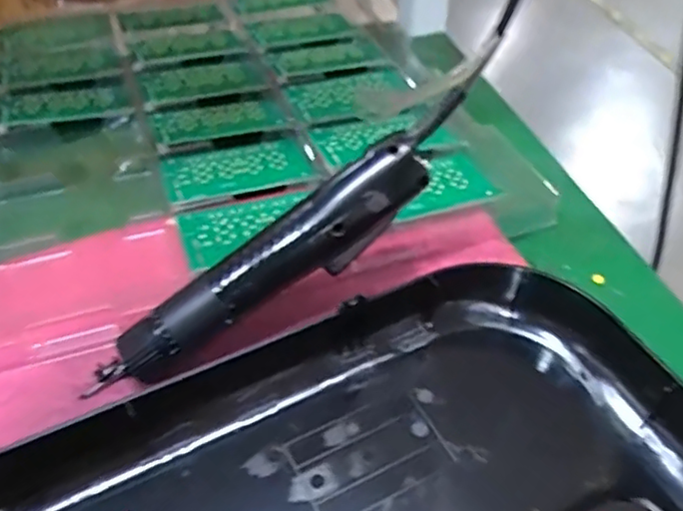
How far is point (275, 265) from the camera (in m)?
0.35
